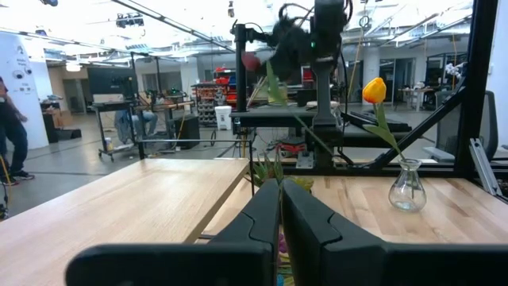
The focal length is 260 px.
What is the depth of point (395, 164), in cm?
75.8
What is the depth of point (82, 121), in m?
4.71
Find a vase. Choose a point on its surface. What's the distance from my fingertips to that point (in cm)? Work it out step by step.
Where the fingertips would meet: pixel (280, 190), depth ≈ 11.0 cm
Vase: pixel (406, 197), depth ≈ 52.6 cm
Forward = object depth - fingertip depth = 52.6 - 11.0 = 41.6 cm
Right of the fingertips ≈ 30.0 cm
Down from the fingertips ≈ 8.8 cm
Total distance = √(forward² + right² + down²) = √(41.6² + 30.0² + 8.8²) = 52.0 cm
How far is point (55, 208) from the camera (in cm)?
26.7
